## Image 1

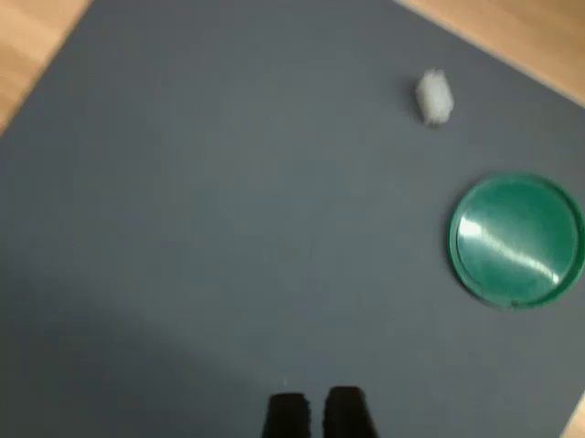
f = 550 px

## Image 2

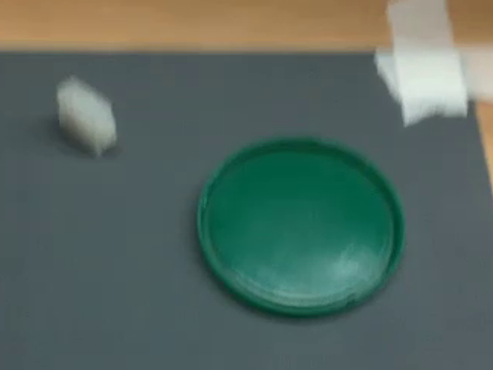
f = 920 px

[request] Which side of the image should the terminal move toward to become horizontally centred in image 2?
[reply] right
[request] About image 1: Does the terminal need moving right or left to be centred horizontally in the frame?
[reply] left
